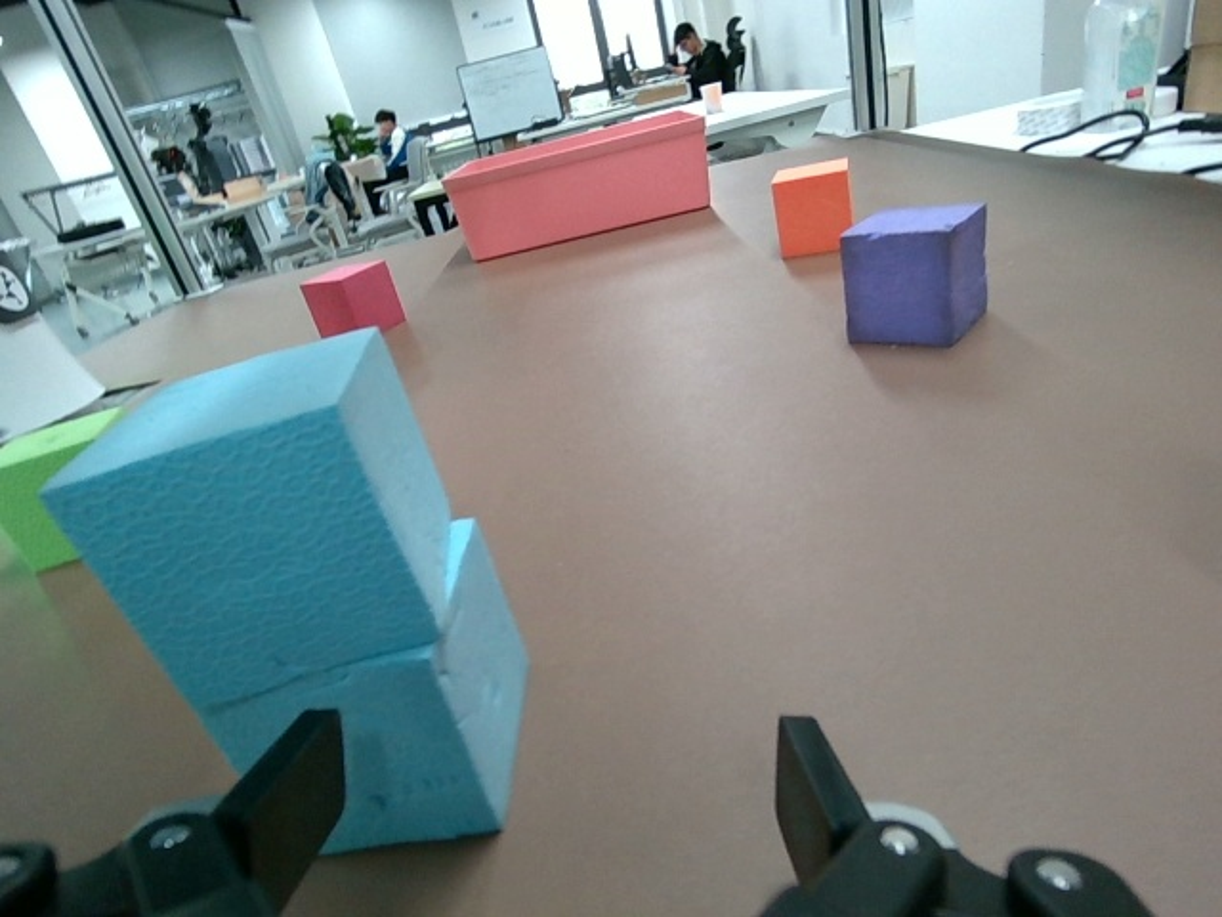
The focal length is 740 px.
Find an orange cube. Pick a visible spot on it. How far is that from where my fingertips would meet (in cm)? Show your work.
Where the fingertips would meet: pixel (567, 730), depth ≈ 16.4 cm
Orange cube: pixel (812, 199), depth ≈ 60.2 cm
Forward = object depth - fingertip depth = 60.2 - 16.4 = 43.8 cm
Right of the fingertips ≈ 17.2 cm
Down from the fingertips ≈ -27.4 cm
Total distance = sqrt(forward^2 + right^2 + down^2) = sqrt(43.8^2 + 17.2^2 + (-27.4)^2) = 54.5 cm
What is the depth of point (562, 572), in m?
0.291
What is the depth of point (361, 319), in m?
0.698
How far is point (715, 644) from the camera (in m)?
0.236
